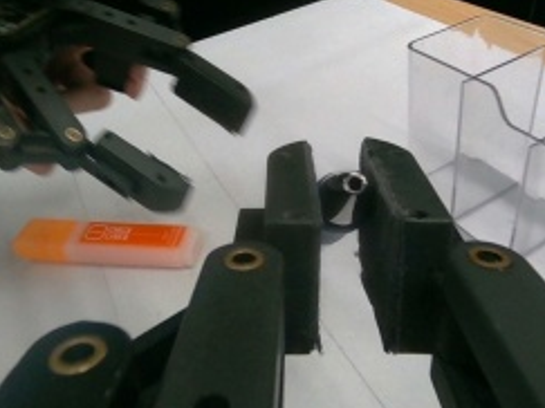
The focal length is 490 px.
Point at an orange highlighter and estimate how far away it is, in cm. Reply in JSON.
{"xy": [54, 238], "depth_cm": 29.8}
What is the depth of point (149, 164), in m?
0.19
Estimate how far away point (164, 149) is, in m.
0.39
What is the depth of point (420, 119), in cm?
27.8
